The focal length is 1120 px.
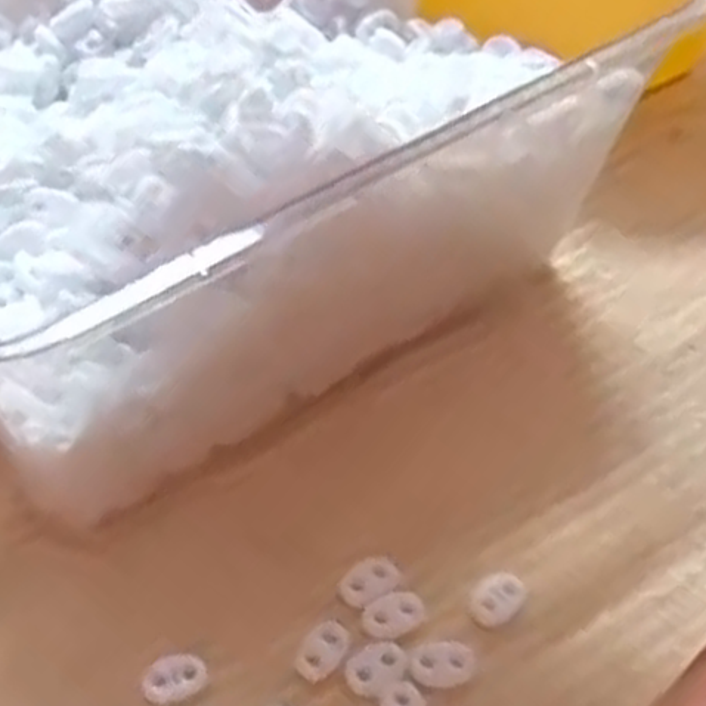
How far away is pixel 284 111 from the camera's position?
41.0 cm

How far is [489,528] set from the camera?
0.439 meters

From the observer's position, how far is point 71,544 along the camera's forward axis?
0.393m

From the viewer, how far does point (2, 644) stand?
0.375m

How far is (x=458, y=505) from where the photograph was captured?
43.9cm

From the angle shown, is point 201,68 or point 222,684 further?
point 201,68

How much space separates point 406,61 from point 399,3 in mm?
52

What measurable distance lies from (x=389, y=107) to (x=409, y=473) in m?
0.140

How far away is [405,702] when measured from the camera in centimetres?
37.6

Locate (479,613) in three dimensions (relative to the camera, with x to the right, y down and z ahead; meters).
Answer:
(0.044, 0.092, 0.398)

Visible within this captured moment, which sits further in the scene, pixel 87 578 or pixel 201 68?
pixel 201 68

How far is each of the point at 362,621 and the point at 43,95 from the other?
26.6 centimetres

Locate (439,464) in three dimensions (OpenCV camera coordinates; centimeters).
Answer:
(3.3, 4.4, 44.4)

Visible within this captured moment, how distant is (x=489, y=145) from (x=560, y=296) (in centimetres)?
11.8

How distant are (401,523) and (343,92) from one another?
6.53 inches

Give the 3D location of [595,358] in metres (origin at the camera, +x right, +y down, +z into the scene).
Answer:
(0.102, 0.002, 0.483)

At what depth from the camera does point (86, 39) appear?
1.621 ft

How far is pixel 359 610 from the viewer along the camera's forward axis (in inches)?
15.62

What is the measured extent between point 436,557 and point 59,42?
279 mm

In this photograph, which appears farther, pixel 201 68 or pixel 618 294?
pixel 618 294

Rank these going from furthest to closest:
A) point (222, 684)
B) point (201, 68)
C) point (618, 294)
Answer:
point (618, 294) → point (201, 68) → point (222, 684)

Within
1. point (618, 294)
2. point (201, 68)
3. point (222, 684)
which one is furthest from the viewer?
point (618, 294)

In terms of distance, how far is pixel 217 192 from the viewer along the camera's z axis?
15.55 inches
